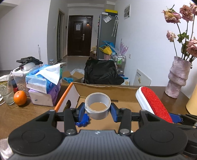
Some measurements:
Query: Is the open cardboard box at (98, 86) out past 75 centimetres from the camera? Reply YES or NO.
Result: NO.
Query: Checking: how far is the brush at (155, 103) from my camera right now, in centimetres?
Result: Maybe 16.3 centimetres.
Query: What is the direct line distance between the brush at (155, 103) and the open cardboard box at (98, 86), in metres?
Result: Somewhere around 0.225 metres.
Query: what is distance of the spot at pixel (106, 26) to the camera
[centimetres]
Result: That's 242.5 centimetres.
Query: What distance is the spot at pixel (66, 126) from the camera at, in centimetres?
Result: Roughly 6.6 centimetres.
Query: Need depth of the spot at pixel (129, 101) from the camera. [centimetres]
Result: It's roughly 37.5 centimetres from the lens.
